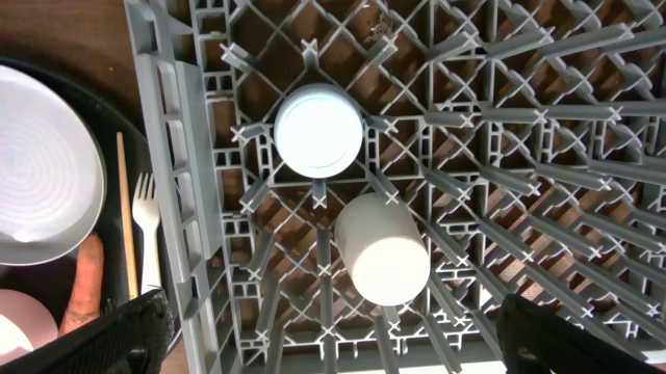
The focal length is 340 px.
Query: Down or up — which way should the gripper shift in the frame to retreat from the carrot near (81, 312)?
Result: up
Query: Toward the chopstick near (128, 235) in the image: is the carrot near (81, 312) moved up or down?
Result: up
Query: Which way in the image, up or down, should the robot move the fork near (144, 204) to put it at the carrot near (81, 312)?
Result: down
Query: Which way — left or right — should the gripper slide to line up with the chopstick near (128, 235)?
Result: left
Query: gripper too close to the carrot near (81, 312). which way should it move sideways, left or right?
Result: right
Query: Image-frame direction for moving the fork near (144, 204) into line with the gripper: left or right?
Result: right
